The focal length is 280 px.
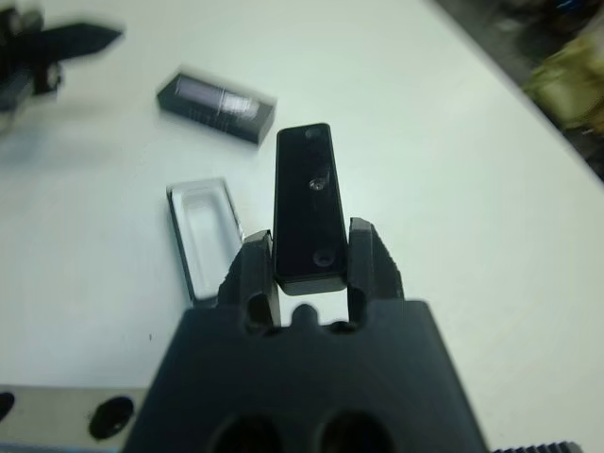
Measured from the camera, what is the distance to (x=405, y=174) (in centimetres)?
34.1

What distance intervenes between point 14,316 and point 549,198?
0.574 metres

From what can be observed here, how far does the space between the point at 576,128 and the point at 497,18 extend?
184.9 cm

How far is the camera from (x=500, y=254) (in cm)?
31.0

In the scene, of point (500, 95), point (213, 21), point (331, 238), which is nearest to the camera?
point (331, 238)

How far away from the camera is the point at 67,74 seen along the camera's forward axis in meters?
0.305

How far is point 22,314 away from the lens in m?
0.189

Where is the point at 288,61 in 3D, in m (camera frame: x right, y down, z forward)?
(-0.034, -0.263, 0.407)

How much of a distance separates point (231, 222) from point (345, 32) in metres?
0.447

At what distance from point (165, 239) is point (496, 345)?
31.1 cm

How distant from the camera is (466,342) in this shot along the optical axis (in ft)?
0.827

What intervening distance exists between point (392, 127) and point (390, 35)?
266 mm

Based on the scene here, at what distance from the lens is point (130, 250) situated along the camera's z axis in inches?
8.95

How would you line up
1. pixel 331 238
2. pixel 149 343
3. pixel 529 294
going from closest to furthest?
pixel 331 238 → pixel 149 343 → pixel 529 294

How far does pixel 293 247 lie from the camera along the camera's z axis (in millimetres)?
108

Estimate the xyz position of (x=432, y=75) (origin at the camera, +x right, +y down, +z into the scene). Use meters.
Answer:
(0.206, -0.285, 0.475)

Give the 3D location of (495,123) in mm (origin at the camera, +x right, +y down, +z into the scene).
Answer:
(292, -189, 442)

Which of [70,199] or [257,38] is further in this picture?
[257,38]

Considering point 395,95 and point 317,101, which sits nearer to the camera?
point 317,101

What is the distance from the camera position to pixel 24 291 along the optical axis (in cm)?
19.6

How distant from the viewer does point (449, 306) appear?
0.266m

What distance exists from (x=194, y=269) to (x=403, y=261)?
7.55 inches
